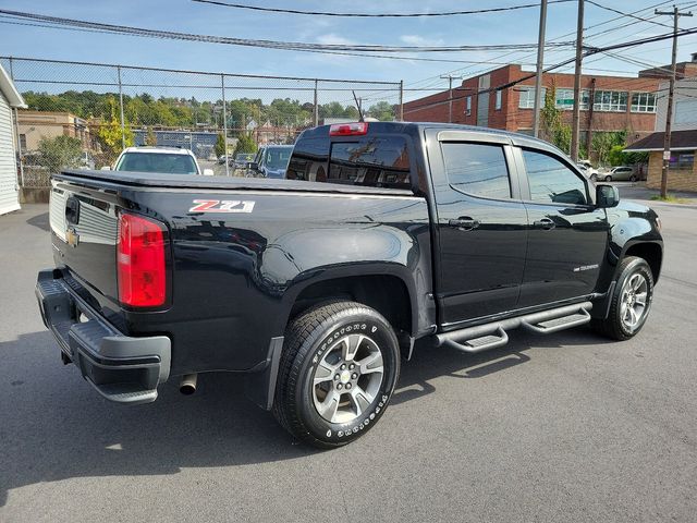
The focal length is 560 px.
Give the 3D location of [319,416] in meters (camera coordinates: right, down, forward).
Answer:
(-0.17, 0.90, 3.21)

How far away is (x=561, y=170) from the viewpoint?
4773 mm

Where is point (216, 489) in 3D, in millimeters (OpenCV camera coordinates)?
(-693, 1194, 2908)

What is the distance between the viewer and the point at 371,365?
11.3 ft

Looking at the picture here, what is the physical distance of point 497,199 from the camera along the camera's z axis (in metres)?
4.11

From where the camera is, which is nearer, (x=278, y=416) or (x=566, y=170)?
(x=278, y=416)

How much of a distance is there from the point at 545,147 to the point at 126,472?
3.88 meters

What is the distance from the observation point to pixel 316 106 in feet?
59.5

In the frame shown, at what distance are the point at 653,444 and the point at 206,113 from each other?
19.7 meters

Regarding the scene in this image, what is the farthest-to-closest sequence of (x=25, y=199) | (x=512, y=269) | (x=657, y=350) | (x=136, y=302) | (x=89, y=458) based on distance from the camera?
(x=25, y=199), (x=657, y=350), (x=512, y=269), (x=89, y=458), (x=136, y=302)

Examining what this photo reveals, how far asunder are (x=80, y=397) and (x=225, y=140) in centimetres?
1479

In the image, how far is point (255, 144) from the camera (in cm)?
3091

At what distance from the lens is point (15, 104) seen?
17.0m

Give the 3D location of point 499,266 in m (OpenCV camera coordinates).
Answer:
(1.11, 0.04, 4.11)

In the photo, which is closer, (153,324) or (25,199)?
(153,324)

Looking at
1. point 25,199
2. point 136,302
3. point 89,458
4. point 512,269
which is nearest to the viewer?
point 136,302

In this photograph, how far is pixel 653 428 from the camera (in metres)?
3.64

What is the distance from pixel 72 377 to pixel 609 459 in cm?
380

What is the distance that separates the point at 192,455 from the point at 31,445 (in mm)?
972

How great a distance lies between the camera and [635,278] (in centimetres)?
542

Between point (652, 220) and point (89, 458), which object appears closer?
point (89, 458)

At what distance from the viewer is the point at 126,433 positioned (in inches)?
137
